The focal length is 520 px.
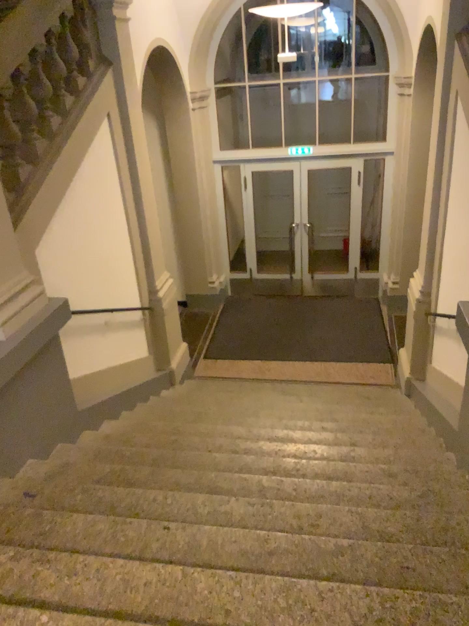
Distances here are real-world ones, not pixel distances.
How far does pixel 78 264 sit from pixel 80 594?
280 centimetres

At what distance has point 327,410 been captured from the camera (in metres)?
4.71

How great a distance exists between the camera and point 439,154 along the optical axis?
458cm

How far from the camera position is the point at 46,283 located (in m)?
3.69

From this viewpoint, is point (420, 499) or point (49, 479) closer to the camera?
point (420, 499)

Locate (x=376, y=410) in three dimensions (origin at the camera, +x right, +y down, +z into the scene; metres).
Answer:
(1.29, 0.94, 4.72)

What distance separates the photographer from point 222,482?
2.97 meters

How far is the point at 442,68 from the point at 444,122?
0.43m

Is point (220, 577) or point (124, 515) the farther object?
point (124, 515)

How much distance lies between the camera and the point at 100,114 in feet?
14.9

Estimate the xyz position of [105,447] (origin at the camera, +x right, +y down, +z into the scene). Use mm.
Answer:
(-883, 971, 3592)

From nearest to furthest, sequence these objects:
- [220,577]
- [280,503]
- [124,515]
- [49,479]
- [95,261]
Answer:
[220,577] < [124,515] < [280,503] < [49,479] < [95,261]

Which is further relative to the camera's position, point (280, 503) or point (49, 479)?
point (49, 479)

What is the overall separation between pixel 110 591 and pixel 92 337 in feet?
9.17

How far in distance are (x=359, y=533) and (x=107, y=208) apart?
3.45 metres

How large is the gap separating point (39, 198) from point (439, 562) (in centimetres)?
320

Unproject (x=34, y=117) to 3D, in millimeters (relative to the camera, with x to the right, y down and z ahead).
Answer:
(-1431, -1355, 3752)

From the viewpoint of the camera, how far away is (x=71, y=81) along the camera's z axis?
423 centimetres

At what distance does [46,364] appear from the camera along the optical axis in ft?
11.1

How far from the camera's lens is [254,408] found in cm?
479

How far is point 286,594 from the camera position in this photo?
184cm

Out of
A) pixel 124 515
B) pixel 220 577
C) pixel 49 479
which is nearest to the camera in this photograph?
pixel 220 577

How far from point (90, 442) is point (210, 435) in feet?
2.84
